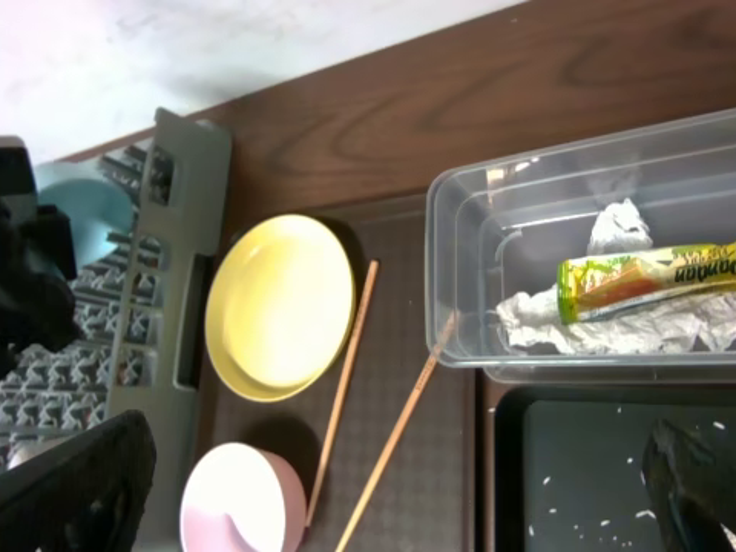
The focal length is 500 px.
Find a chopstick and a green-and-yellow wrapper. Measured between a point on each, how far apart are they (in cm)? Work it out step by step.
Chopstick: pixel (374, 262), depth ≈ 47.1 cm
Green-and-yellow wrapper: pixel (606, 282), depth ≈ 33.7 cm
Difference across the image ≈ 16.3 cm
Depth difference = 47.1 − 33.7 = 13.4 cm
Distance = √(difference across the image² + depth difference²) = √(16.3² + 13.4²) = 21.1 cm
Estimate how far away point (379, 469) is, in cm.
41.4
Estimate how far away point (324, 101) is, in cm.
55.9
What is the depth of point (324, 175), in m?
0.532
